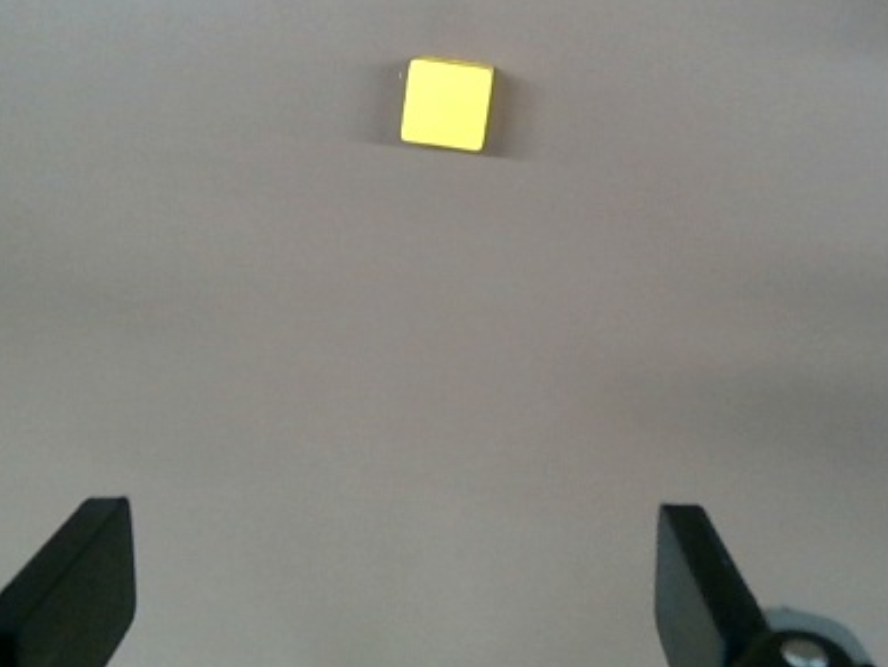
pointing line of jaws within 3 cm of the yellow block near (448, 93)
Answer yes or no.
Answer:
No.
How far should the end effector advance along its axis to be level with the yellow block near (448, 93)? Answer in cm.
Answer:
~38.8 cm.
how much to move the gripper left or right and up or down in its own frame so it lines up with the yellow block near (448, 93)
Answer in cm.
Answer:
0.6 cm right, 8.1 cm up.
